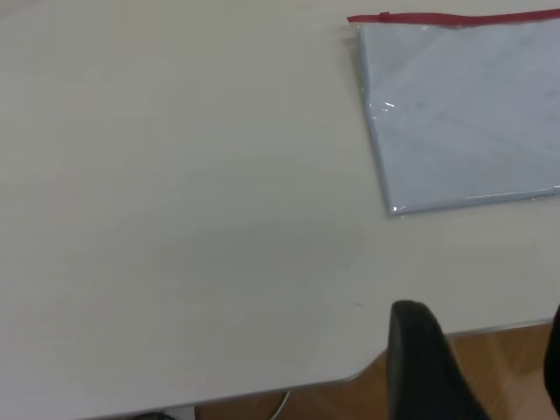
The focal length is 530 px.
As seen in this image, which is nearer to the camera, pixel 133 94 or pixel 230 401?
pixel 230 401

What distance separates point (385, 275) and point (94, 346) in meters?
0.26

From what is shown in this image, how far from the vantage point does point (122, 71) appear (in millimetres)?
587

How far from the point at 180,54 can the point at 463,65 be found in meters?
0.31

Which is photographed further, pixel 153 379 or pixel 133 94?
pixel 133 94

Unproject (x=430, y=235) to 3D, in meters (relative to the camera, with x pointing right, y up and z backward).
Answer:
(0.136, -0.018, -0.508)

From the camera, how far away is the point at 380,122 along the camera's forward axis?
0.56m

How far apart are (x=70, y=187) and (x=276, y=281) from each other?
0.731ft

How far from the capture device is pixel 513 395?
1168 millimetres

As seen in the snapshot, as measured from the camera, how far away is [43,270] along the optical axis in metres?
0.49

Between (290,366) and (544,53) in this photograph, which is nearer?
(290,366)

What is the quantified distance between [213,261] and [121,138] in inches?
6.57

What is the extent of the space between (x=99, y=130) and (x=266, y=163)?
0.577 ft

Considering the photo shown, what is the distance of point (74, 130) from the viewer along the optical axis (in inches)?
21.82

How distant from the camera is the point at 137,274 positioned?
0.49 meters

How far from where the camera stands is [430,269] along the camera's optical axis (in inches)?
19.47

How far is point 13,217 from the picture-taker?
51.4cm

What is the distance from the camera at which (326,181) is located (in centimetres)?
53.2

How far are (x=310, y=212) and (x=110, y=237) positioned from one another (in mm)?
190

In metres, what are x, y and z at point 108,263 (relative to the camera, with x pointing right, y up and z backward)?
(-0.162, -0.043, -0.493)

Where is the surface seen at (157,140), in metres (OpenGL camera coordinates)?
(-0.132, 0.078, -0.550)
